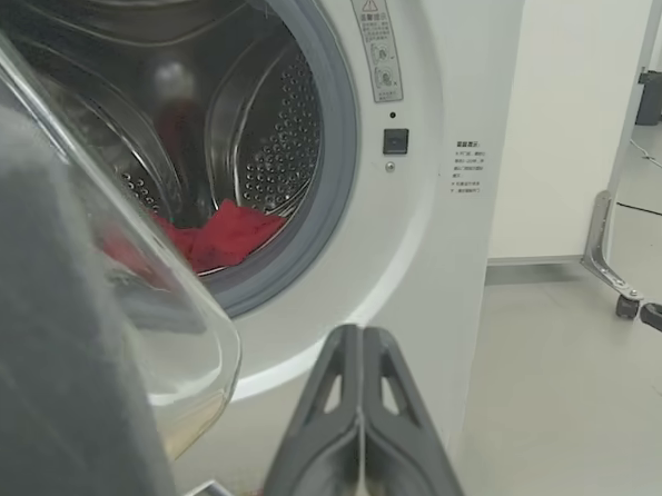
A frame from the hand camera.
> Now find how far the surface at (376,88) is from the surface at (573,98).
762 millimeters.
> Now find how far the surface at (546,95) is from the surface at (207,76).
666 millimeters.
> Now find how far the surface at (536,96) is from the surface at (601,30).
163 millimeters.
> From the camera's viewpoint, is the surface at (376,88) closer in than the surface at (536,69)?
Yes.
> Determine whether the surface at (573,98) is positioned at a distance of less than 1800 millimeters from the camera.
Yes.
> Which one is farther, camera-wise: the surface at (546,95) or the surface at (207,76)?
The surface at (546,95).
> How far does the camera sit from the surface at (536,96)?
1015 millimeters.
